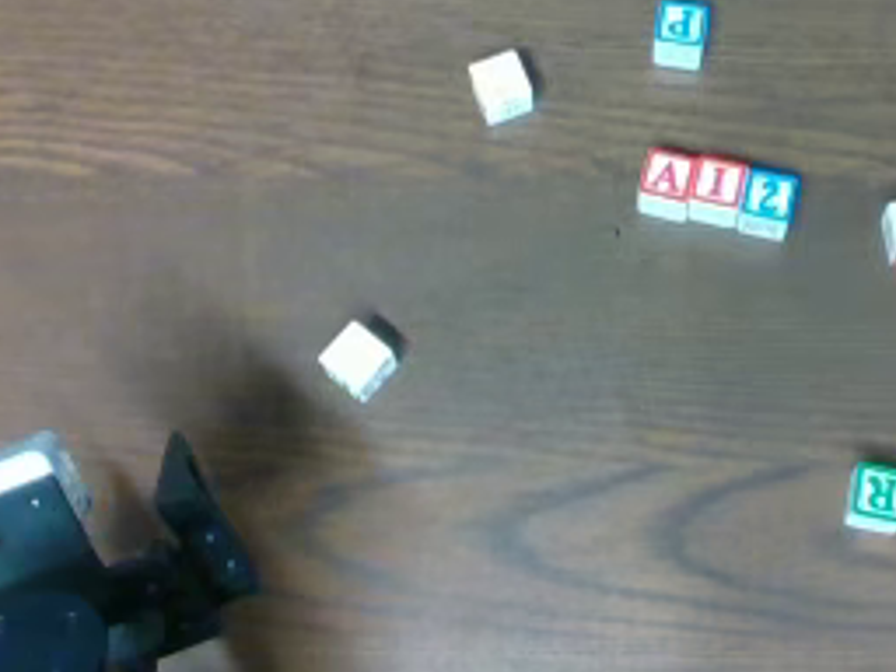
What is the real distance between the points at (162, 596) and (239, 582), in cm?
4.5
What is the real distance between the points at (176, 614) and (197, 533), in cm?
3.7
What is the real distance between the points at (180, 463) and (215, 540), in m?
0.046
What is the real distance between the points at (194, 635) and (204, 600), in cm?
2.1
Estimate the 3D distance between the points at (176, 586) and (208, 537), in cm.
2.6
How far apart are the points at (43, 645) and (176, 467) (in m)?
0.161
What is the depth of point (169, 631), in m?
0.733
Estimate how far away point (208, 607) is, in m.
0.732
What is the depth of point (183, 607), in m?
0.725
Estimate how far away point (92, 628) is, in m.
0.603
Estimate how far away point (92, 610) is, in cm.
61.0
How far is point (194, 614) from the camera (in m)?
0.730
